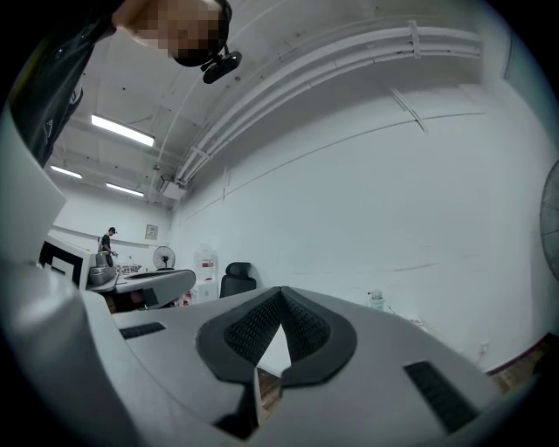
What distance is the white wall located at (394, 201) from the camera at? Tell me briefly.
About 72.4 centimetres.
Give me the direct distance from the surface at (351, 210) to the surface at (231, 126). Tell me briefly.
Estimated: 176.6 centimetres.
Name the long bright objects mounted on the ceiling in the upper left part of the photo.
Ceiling lights
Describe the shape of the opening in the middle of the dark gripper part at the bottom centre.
It is roughly triangular, narrowing to a point at the top.
How far would I have to move to get from the surface at (346, 283) to the white wall located at (394, 201) in a straight line? Tell me briefly.
Approximately 65.6 centimetres.
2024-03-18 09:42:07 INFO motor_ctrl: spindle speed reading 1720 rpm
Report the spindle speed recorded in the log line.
The recorded spindle speed is 1720 rpm.
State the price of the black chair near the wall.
I can't tell the chair's price from a photo.
